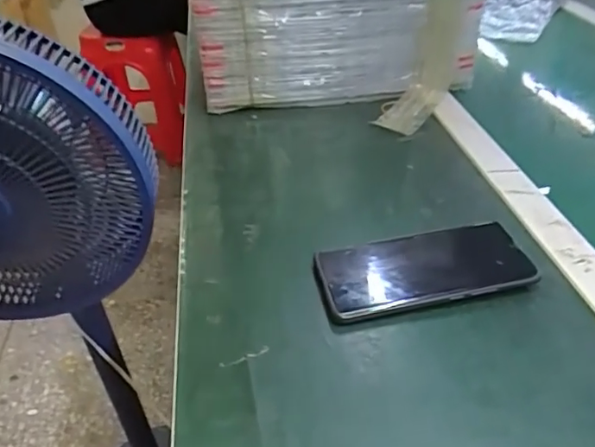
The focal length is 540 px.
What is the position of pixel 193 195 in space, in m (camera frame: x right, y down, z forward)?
(-0.100, -0.027, 0.530)

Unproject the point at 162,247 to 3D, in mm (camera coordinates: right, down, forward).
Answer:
(-383, 68, 1571)

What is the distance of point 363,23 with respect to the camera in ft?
2.023

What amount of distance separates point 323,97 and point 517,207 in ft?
0.886

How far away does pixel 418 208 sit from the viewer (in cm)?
49.1

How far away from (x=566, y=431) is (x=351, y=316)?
15.0cm

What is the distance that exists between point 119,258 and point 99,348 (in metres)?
0.232

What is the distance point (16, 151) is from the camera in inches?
18.10

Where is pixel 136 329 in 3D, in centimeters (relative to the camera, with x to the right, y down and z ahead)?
(-38.0, 25.0, 130.7)

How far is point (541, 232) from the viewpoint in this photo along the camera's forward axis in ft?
1.536

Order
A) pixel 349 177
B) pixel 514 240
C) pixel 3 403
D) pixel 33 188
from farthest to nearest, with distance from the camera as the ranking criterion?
pixel 3 403 → pixel 349 177 → pixel 33 188 → pixel 514 240

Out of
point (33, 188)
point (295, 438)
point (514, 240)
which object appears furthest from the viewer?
point (33, 188)

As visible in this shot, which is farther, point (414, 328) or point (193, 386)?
point (414, 328)

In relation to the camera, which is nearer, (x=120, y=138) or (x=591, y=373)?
(x=591, y=373)

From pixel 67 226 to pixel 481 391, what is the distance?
38.8 cm

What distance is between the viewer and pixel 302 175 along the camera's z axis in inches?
21.67

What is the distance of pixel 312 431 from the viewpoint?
0.323 meters

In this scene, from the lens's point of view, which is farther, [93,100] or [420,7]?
[420,7]

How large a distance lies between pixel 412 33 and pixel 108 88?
35.5cm

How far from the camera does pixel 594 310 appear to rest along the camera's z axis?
0.383 m

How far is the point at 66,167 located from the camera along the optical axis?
0.471 meters

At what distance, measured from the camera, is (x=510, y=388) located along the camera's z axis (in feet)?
1.107

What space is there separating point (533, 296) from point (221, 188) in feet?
0.971
